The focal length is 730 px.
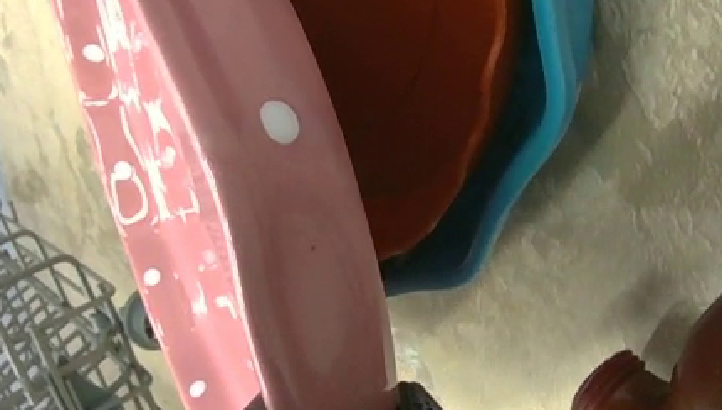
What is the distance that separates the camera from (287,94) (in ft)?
0.352

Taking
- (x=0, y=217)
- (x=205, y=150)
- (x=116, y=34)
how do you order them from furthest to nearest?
(x=0, y=217)
(x=116, y=34)
(x=205, y=150)

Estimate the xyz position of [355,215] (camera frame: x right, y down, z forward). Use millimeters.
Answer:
(-1, 2, 112)

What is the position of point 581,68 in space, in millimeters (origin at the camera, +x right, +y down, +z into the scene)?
(40, -25, 131)

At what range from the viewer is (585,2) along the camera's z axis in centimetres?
13.2

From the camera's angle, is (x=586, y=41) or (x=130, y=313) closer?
(x=586, y=41)

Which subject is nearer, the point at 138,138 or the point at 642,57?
the point at 642,57

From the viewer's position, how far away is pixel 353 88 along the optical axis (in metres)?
0.193

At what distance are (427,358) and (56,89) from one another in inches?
12.97

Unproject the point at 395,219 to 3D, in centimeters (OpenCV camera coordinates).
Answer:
(0.9, 0.4, 18.4)

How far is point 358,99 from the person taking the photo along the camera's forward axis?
0.193 m

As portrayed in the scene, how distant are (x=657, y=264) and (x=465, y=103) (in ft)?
0.176

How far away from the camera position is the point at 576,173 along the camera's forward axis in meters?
0.163

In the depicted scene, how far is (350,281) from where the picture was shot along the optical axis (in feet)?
0.361

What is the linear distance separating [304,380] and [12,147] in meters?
0.609

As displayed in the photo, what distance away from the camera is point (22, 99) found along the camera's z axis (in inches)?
21.14

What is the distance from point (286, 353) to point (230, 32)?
0.047 metres

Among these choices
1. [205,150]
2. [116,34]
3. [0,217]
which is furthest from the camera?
[0,217]

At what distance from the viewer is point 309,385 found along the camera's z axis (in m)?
0.106

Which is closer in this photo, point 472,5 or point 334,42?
point 472,5

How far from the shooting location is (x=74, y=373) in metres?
0.355

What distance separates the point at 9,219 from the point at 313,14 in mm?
682

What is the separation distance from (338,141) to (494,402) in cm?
13.7
